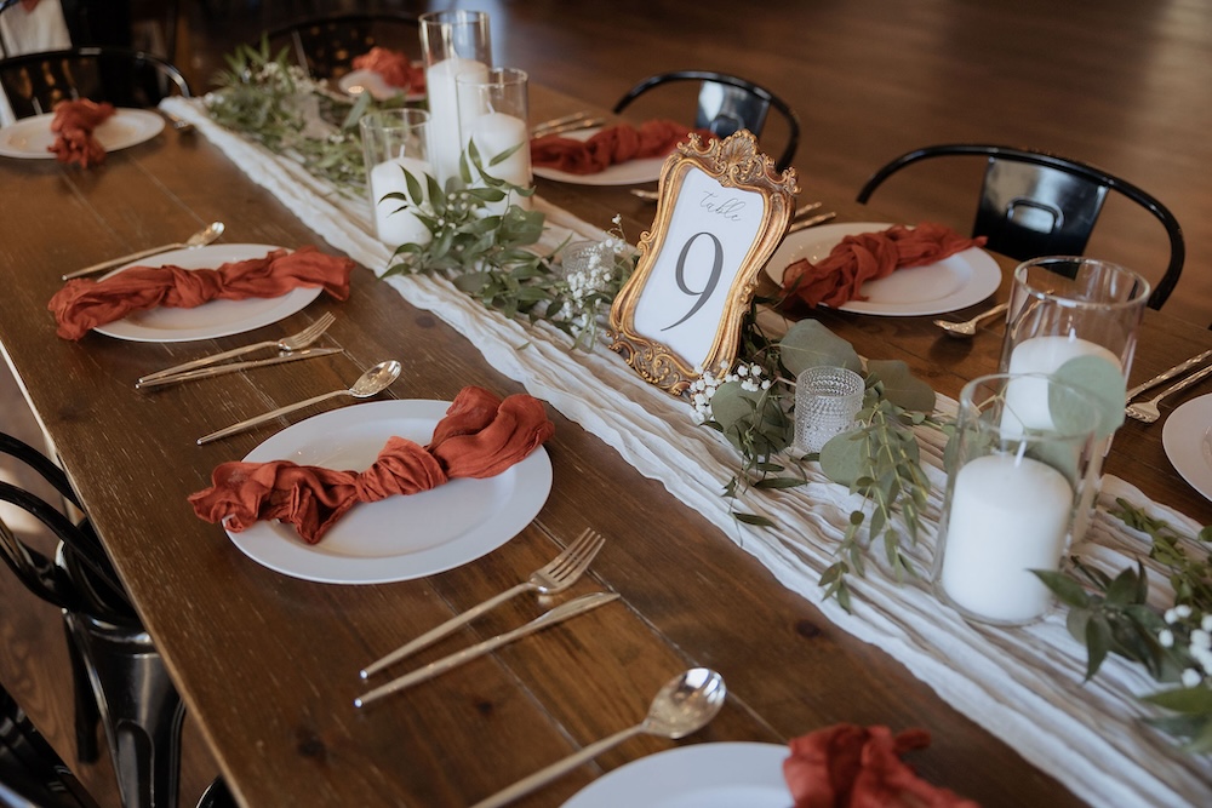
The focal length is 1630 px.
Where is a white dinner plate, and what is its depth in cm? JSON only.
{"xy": [393, 519], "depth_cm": 124.9}
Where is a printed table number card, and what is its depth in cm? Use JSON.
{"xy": [702, 261], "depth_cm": 137.8}
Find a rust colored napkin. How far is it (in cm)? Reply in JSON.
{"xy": [393, 470], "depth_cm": 125.5}
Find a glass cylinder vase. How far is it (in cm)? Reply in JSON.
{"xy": [1069, 333], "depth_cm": 118.1}
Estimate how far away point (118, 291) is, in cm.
155.7
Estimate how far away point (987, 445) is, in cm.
108.7
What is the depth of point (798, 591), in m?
1.17
